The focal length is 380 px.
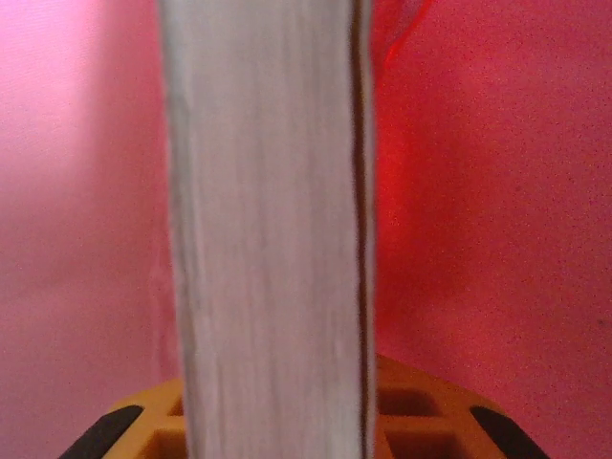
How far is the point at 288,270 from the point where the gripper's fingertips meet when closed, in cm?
5.3

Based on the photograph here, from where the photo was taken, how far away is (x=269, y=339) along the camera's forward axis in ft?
0.16

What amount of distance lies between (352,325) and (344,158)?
2.2 cm

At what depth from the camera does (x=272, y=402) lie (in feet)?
0.17

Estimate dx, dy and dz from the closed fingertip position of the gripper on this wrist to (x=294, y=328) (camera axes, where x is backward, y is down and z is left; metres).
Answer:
(0.044, -0.021, 0.002)

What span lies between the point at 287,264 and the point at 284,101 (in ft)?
0.07

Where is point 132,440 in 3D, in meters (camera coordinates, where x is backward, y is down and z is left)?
(-0.055, 0.031, 0.025)

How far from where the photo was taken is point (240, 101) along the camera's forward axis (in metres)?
0.05

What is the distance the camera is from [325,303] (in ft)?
0.16

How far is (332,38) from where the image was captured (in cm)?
4.6

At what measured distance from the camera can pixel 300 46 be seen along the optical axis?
0.150 ft

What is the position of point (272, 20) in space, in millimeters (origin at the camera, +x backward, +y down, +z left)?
(-45, -25, 4)

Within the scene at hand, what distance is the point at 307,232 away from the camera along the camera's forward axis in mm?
48

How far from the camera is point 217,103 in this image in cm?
4.6

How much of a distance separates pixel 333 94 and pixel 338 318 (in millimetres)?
29

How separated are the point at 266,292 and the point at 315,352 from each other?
0.035 feet

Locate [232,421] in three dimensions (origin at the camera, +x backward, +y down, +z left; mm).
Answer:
(-51, 26, 10)

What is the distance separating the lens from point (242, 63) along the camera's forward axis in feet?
0.15

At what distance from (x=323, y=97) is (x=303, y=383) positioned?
3.7 centimetres

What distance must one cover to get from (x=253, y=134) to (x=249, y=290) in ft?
0.07
